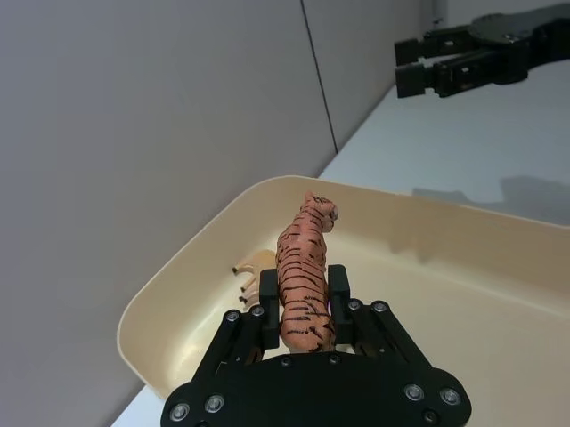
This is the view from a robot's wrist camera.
Guess how far the surface at [439, 329] is from the lens. Tell me briefly. Answer: 29.2 cm from the camera.
If you stretched a string from the surface at [439, 329] straight to the surface at [94, 71], how long would it be? Answer in a sentence. Answer: My estimate is 32.8 cm.
Which one is closer up, the surface at [276, 226] or the surface at [464, 68]? Answer in a sentence. Answer: The nearer one is the surface at [464, 68].
which is deeper the surface at [94, 71] or the surface at [268, 57]
Answer in a sentence. Answer: The more distant is the surface at [268, 57].
The surface at [268, 57] from the surface at [276, 226], distance? Tell me briefly. Answer: ~18.9 cm
I'd like the distance from the camera to the surface at [479, 405]. Answer in a sentence. Answer: It's roughly 24.3 cm from the lens.
Depth to the surface at [77, 185], please. Answer in a sentence. Answer: The depth is 24.4 cm.
